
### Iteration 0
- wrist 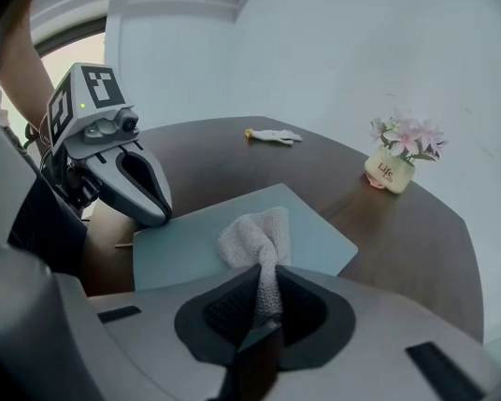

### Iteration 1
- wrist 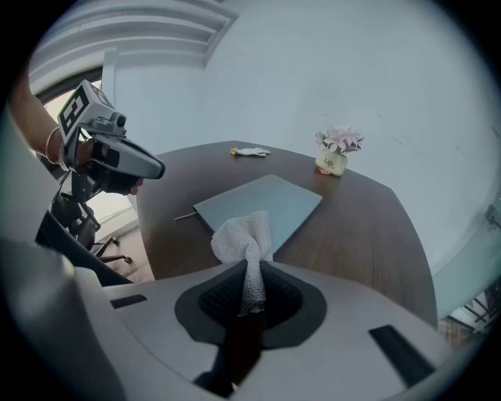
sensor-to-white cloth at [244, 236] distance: 12.9 cm
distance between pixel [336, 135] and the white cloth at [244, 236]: 43.7 cm
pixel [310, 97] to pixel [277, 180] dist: 64.2 cm
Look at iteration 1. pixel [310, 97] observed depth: 51.5 cm
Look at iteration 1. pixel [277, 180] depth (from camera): 30.3 cm
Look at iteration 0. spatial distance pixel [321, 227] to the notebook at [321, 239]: 2.0 cm
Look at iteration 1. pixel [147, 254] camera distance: 12.8 cm
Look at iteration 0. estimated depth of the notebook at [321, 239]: 15.1 cm
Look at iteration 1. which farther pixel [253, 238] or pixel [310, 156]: Pixel [310, 156]
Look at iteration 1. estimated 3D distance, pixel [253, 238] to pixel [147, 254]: 15.3 cm
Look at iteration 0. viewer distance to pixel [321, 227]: 16.4 cm
